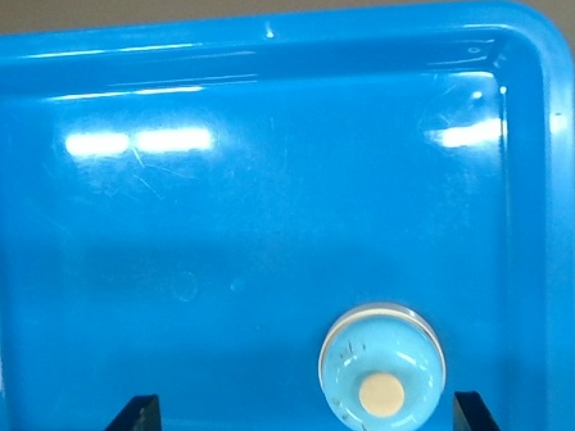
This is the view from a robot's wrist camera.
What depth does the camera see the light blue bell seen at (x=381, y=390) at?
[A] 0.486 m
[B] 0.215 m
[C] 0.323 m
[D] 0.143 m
[B]
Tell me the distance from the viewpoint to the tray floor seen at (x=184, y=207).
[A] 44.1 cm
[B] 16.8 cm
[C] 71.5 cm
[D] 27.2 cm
[D]
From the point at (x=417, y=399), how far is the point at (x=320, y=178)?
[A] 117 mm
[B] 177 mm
[A]
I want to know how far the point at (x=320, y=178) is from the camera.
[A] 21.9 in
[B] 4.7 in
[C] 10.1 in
[C]
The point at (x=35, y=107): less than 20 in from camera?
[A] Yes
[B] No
[A]
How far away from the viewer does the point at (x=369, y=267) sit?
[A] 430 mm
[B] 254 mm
[B]
